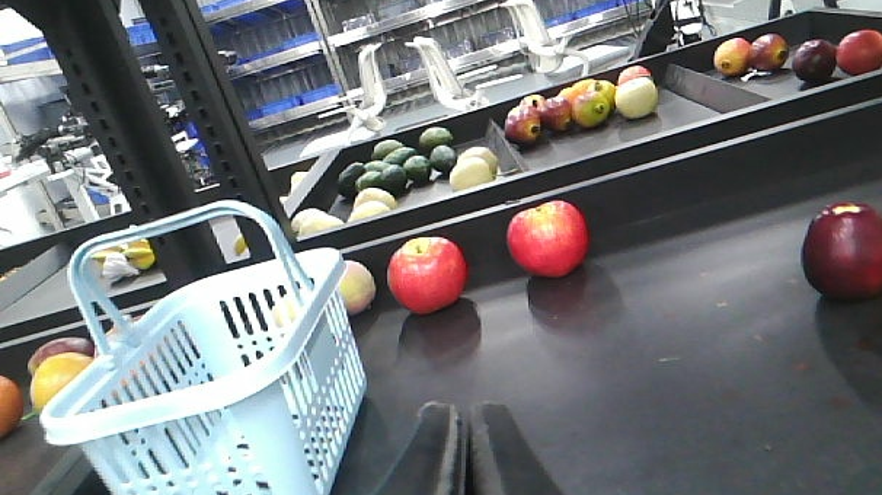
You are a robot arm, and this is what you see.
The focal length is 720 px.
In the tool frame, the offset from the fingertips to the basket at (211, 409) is 6.6 inches left, 7.5 inches down and 13.1 inches forward.
